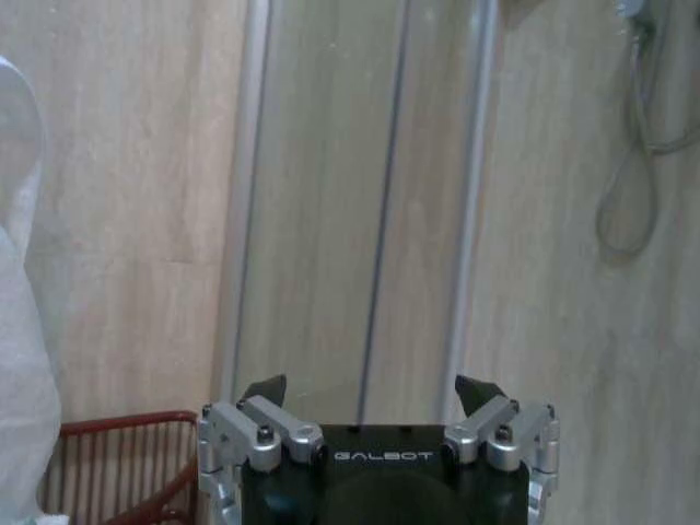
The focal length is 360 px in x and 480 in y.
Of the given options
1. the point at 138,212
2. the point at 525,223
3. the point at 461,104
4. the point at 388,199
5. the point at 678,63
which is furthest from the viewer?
the point at 525,223

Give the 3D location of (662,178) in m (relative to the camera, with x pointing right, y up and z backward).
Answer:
(0.764, 0.161, -0.875)

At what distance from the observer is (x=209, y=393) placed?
2.276ft

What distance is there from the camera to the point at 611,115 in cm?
96.4

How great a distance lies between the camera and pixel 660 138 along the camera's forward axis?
884 millimetres

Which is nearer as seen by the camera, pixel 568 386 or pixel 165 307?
pixel 165 307

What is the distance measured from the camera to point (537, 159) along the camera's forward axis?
1.105m

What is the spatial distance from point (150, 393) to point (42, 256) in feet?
0.769

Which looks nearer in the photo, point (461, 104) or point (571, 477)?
point (461, 104)

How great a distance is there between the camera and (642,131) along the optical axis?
0.904 m

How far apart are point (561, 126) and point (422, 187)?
90.7 centimetres

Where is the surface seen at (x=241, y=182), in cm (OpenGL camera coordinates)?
(-20.9, 11.8, -66.6)

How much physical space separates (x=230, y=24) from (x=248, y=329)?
42.4cm

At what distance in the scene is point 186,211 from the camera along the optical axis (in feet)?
2.109

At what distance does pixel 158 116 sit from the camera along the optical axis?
599 mm

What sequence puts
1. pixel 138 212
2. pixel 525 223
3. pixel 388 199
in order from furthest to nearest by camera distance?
pixel 525 223
pixel 138 212
pixel 388 199

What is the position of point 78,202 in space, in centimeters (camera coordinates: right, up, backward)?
(-42.4, 7.3, -54.6)

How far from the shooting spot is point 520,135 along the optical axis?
1.151 m

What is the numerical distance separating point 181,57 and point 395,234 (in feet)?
1.548

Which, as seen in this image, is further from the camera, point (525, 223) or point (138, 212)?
point (525, 223)

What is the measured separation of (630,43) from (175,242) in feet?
3.805

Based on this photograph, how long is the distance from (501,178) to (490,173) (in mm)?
40

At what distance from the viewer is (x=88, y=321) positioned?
1.870 ft
